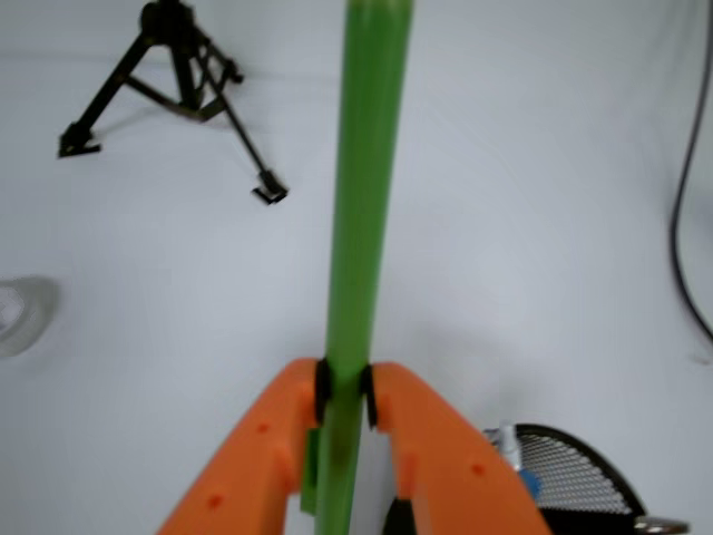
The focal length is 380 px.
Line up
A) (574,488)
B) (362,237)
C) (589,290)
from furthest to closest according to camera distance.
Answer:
(589,290) > (574,488) > (362,237)

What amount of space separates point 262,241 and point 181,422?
140 millimetres

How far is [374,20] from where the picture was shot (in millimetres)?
67

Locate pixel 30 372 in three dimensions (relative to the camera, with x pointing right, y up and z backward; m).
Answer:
(-0.201, -0.059, -0.223)

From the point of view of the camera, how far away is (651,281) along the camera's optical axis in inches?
13.83

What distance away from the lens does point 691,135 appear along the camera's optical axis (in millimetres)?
480

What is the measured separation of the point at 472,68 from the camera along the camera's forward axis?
1.386 feet

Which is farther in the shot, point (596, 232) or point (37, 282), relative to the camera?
point (596, 232)

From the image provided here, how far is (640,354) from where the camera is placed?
30.7 centimetres

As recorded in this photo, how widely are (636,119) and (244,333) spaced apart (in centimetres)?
53.4

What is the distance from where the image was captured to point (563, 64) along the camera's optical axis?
0.424m

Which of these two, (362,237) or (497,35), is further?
(497,35)

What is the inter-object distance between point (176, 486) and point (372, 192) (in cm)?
20.9

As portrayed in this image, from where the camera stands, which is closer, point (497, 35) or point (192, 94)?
point (192, 94)

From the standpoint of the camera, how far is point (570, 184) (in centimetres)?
40.1

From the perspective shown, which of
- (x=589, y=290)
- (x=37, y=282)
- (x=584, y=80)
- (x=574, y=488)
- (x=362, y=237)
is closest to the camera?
(x=362, y=237)

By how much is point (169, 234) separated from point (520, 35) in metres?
0.394

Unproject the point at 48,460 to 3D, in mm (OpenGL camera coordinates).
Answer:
(-172, -100, -201)

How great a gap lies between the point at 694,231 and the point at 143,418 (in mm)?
523

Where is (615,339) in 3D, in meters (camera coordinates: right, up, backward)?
(0.201, -0.053, -0.311)

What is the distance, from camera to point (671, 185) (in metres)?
0.431

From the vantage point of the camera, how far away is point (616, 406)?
279 millimetres

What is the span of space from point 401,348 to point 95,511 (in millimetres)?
195
